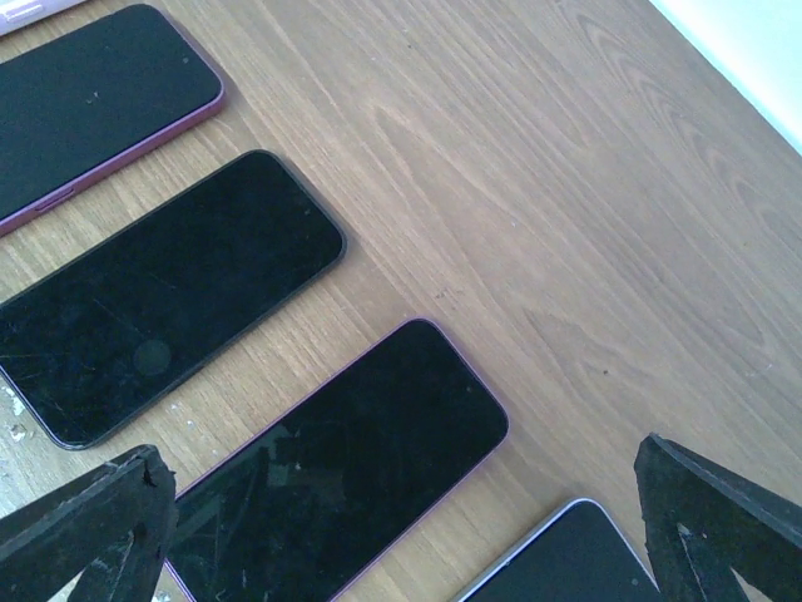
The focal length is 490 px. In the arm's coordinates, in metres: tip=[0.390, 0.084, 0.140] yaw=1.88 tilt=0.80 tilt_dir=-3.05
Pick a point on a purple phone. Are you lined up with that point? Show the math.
Purple phone: at (291, 519)
Spot straight below the gripper: (344, 468)
Error right in the picture ≈ -0.021 m
Error up in the picture ≈ -0.020 m
Picture right, in the arm's axes = (cos(yaw), sin(yaw)) = (cos(1.88), sin(1.88)) = (-0.304, 0.953)
Picture up, in the arm's axes = (-sin(yaw), cos(yaw)) = (-0.953, -0.304)
Move = error right × picture right + error up × picture up = -0.021 × (-0.304, 0.953) + (-0.020) × (-0.953, -0.304) = (0.025, -0.014) m
Target = tip + move = (0.390, 0.084) + (0.025, -0.014) = (0.415, 0.070) m
Length of the move = √(0.025² + (-0.014)²) = 0.029 m
Lined up (within 0.02 m)? 0.029 ≥ 0.02, so no
